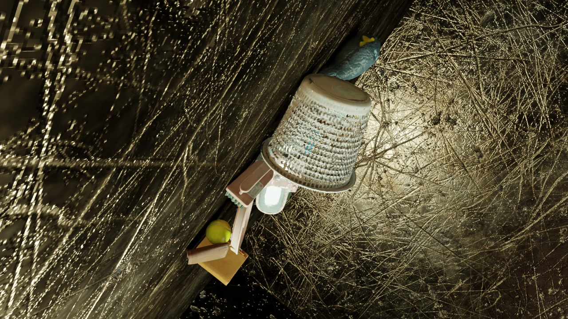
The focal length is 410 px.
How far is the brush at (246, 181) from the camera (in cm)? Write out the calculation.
Edges: (268, 165), (232, 201)
True size across the line of sight ~ 11.8 cm
Apparent size = sqrt((268 - 232)**2 + (201 - 165)**2) = 51 px
Distance from the camera = focal length * true size / apparent size = 410 * 11.8 / 51 = 94.9 cm
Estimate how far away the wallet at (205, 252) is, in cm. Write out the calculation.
Edges: (187, 257), (228, 248)
True size across the line of sight ~ 10.7 cm
Apparent size = sqrt((228 - 187)**2 + (257 - 248)**2) = 42 px
Distance from the camera = focal length * true size / apparent size = 410 * 10.7 / 42 = 104.5 cm
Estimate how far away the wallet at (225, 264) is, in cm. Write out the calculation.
Edges: (199, 243), (237, 270)
True size across the line of sight ~ 13.1 cm
Apparent size = sqrt((237 - 199)**2 + (270 - 243)**2) = 47 px
Distance from the camera = focal length * true size / apparent size = 410 * 13.1 / 47 = 114.3 cm
